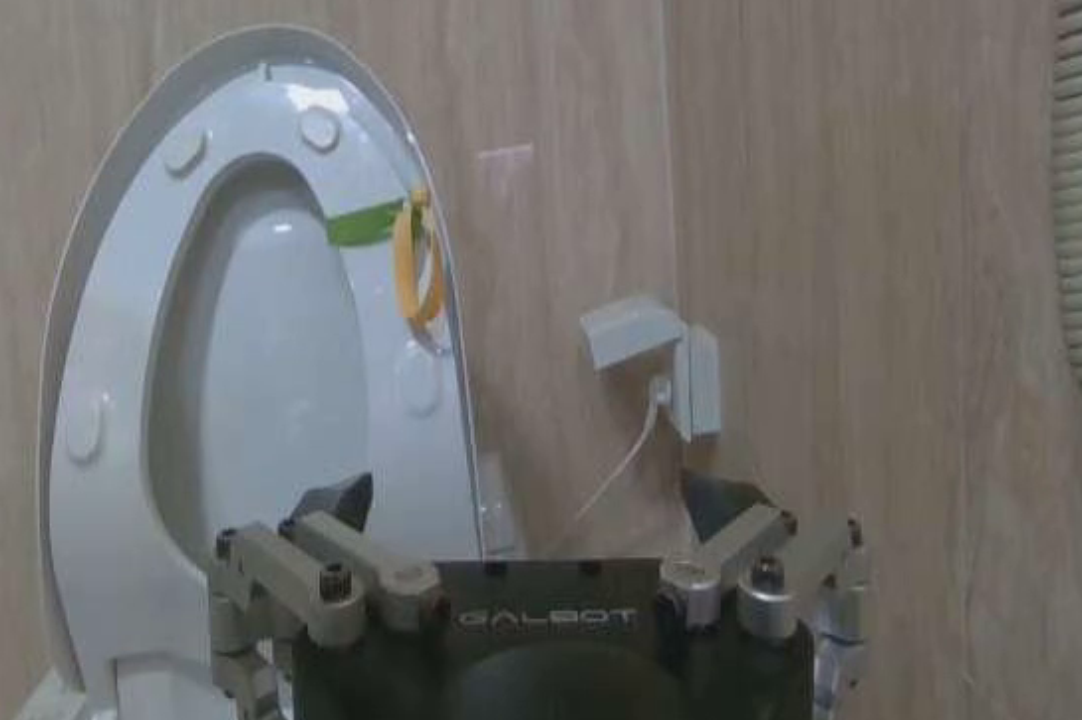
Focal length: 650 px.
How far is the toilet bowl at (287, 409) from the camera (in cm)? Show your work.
Actual size ≈ 38.3 cm
Edges: (43, 380), (468, 431)
Size in pixels = √((468 − 43)² + (431 − 380)²) = 428 px
Depth = focal length × actual size ÷ size in pixels = 650 × 38.3 ÷ 428 = 58.2 cm
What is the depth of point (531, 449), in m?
0.94
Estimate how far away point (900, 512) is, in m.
0.46
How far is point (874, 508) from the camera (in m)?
0.49
